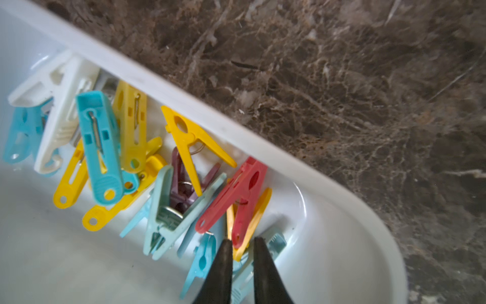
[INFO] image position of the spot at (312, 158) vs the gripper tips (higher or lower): Higher.
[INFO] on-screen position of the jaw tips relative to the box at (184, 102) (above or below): Below.
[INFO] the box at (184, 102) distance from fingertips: 0.08 m.
